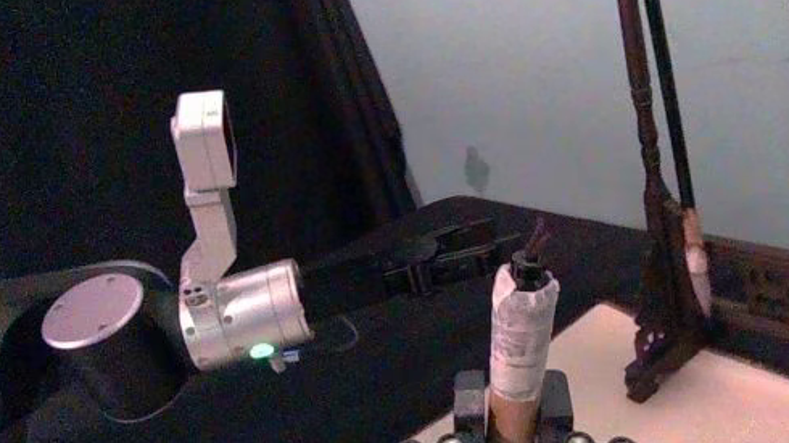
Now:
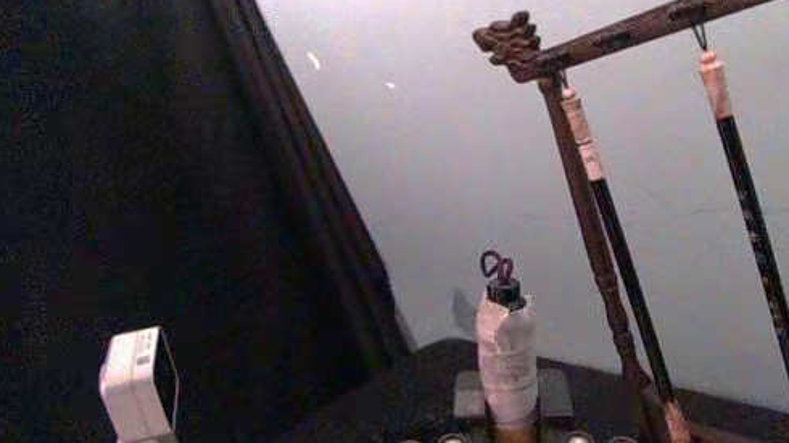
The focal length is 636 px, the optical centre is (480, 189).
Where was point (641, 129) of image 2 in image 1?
out of view
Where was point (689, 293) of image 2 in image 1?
[705, 146]
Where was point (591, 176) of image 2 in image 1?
out of view
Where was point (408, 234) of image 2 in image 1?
[426, 93]
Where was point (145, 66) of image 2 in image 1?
out of view
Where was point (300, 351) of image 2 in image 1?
[313, 202]
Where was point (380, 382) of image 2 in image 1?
[391, 232]
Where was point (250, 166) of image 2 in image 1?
[271, 15]
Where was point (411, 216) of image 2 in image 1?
[431, 74]
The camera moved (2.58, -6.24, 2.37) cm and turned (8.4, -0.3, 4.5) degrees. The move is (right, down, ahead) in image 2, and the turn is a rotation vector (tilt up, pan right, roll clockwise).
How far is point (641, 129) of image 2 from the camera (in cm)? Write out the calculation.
Same point in image 1: out of view, so can't triangulate
Depth: about 52.6 cm
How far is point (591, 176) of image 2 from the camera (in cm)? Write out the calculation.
Same point in image 1: out of view, so can't triangulate
Depth: about 33.5 cm
